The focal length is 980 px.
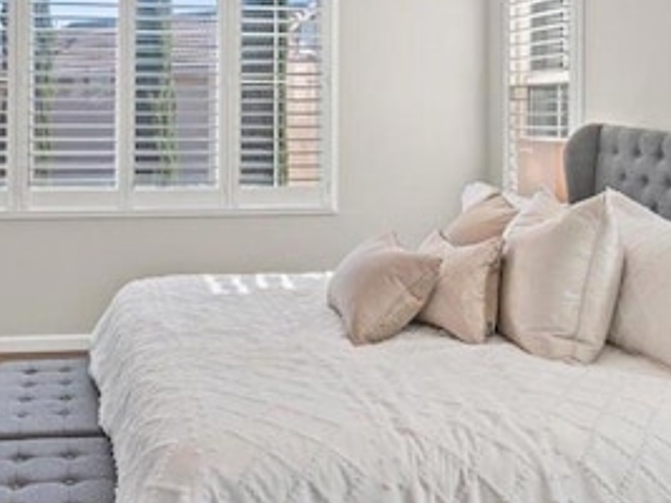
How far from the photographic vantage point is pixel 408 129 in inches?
235

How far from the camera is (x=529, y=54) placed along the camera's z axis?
5.59 m

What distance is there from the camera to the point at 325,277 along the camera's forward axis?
4124 mm

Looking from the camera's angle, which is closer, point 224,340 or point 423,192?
point 224,340

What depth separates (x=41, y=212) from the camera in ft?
17.4

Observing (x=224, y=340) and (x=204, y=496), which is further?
(x=224, y=340)

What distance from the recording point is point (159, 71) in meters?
5.47

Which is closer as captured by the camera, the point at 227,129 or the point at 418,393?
the point at 418,393

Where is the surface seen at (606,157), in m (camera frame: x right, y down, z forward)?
(1.19, -0.42, 4.57)

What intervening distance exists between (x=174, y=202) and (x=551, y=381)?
3.36 m

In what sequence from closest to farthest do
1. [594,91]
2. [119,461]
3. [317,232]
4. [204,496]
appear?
1. [204,496]
2. [119,461]
3. [594,91]
4. [317,232]

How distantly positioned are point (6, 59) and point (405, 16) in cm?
235

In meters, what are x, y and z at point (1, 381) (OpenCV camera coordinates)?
(-1.12, 0.44, 3.18)

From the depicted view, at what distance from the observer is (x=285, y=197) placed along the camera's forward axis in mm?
5778

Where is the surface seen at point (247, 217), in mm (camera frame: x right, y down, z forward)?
(-524, -200, 5722)

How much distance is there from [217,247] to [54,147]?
1106 mm

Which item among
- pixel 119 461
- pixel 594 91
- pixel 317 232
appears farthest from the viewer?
pixel 317 232

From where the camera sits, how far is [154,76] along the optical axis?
546 cm

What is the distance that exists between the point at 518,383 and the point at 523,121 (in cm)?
337

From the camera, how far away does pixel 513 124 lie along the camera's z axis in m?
5.78

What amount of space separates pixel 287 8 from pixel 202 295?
8.67 feet

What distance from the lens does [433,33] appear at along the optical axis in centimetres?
596

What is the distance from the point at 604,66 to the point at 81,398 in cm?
303
